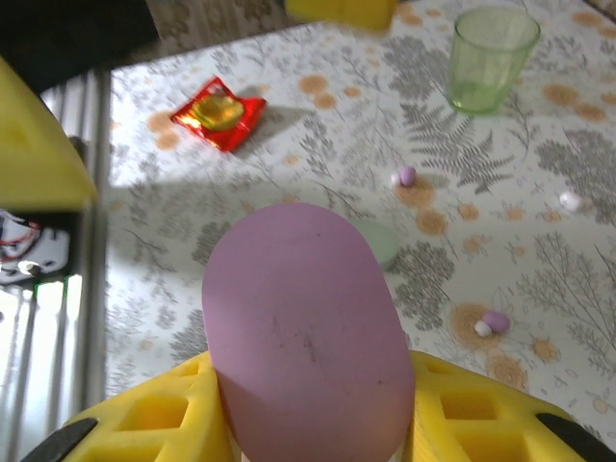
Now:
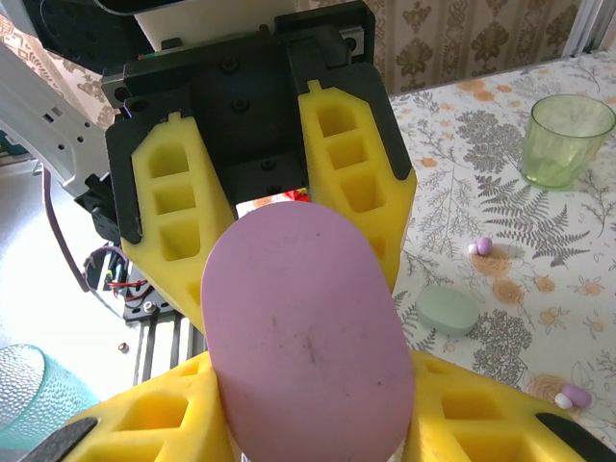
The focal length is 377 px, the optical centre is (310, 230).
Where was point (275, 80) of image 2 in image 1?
out of view
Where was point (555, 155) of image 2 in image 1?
[480, 75]
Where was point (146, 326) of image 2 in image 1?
[27, 290]
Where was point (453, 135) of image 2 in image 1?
[379, 62]
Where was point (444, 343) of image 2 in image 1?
hidden
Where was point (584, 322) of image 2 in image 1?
[506, 248]
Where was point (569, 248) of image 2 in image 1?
[493, 174]
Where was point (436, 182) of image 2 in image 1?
[359, 112]
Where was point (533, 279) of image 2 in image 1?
[457, 208]
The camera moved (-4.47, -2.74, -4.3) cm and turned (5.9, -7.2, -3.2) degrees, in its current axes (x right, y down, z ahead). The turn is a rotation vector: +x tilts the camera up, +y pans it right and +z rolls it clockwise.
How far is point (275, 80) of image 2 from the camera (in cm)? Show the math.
Match in image 1: out of view, so can't triangulate
Depth by eye ≈ 12.5 cm
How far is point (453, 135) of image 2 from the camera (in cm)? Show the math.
Match in image 1: (379, 62)
Lens distortion: small
With the camera's turn undone = (379, 62) rotated by (-5.9, 7.2, 3.2) degrees = (434, 107)
Shift in y = 107 - 135 = -28 px
Pixels from centre = 107 - 230 = -123 px
Depth = (focal length × move down - pixels from centre × move ahead) / shift = (377 × (-2.74) - (-123) × (-4.3)) / (-28) = (-1032.98 - 528.9) / (-28) = -1561.88 / (-28) = 55.8 cm
